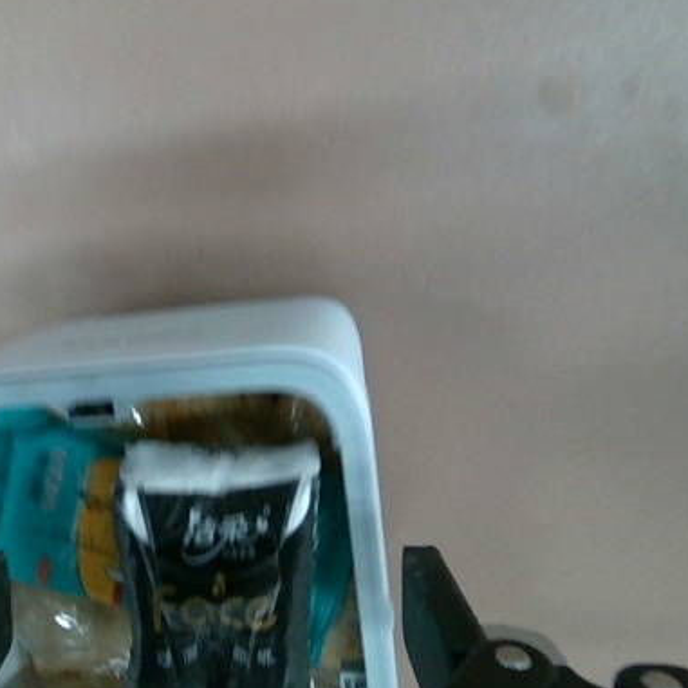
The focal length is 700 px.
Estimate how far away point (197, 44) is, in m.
0.287
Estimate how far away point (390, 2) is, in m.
0.273
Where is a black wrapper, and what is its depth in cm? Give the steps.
Pixel: (213, 598)
Edge pixels: (125, 591), (309, 591)
Size in pixels = 309 - 125 = 184 px
Real size: about 4.9 cm
Distance from the camera = focal length * real size / size in pixels = 700 * 4.9 / 184 = 18.6 cm
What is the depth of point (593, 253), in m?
0.280
